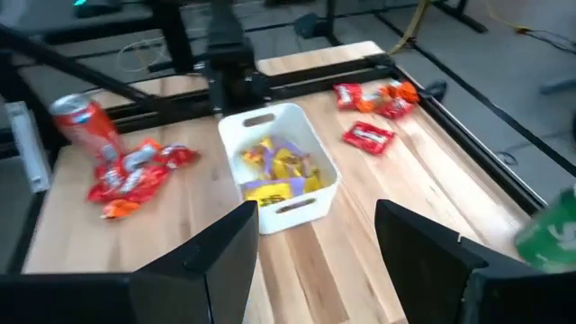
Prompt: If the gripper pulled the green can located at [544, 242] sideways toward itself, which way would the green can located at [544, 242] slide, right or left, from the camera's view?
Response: left

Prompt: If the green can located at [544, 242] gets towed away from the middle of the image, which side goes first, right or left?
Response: right

